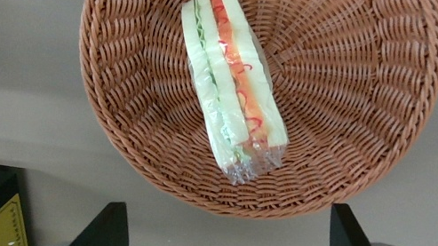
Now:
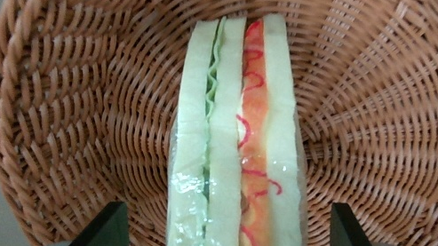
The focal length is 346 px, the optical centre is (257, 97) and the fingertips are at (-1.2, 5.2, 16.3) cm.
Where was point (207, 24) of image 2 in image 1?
[188, 3]
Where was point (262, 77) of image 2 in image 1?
[226, 17]
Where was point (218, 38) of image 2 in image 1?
[196, 8]
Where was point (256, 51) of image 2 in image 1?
[220, 6]
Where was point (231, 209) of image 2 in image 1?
[228, 84]
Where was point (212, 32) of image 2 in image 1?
[192, 6]
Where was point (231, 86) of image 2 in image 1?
[211, 28]
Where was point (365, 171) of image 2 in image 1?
[322, 80]
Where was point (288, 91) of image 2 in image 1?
[241, 18]
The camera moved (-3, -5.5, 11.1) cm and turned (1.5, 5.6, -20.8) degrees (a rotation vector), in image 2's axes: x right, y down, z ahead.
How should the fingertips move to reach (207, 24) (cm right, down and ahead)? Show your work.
In image 1: (188, 3)
Lens distortion: small
Corrected for the turn = (188, 3) rotated by (-1.5, -5.6, 20.8) degrees = (191, -14)
Parallax in y = -14 − 24 = -38 px
Pixels from centre = -14 − 97 = -111 px
Depth = (focal length × move down − pixels from centre × move ahead) / parallax = (346 × (-5.5) − (-111) × 11.1) / (-38) = (-1903 − (-1232.1)) / (-38) = -670.9 / (-38) = 17.7 cm
Right of the camera = (x − centre x) × depth / focal length = (207 − 257) × 17.7 / 346 = -2.6 cm
Down from the camera = (y − centre y) × depth / focal length = (24 − 97) × 17.7 / 346 = -3.7 cm
Offset = (right, down, depth) − fingertips = (-2.6, -3.7, 17.7) − (-1.2, 5.2, 16.3) = (-1.4, -8.9, 1.4) cm
Between the fingers? no
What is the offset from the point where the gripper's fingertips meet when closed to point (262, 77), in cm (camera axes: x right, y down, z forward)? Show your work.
In image 1: (226, 17)
Lens distortion: small
Corrected for the turn = (226, 17) rotated by (-1.5, -5.6, 20.8) degrees = (222, 14)
Parallax in y = 14 − 77 = -63 px
Pixels from centre = 14 − 97 = -83 px
Depth = (focal length × move down − pixels from centre × move ahead) / parallax = (346 × (-5.5) − (-83) × 11.1) / (-63) = (-1903 − (-921.3)) / (-63) = -981.7 / (-63) = 15.6 cm
Right of the camera = (x − centre x) × depth / focal length = (262 − 257) × 15.6 / 346 = 0.2 cm
Down from the camera = (y − centre y) × depth / focal length = (77 − 97) × 15.6 / 346 = -0.9 cm
Offset = (right, down, depth) − fingertips = (0.2, -0.9, 15.6) − (-1.2, 5.2, 16.3) = (1.4, -6.1, -0.7) cm
Between the fingers? no
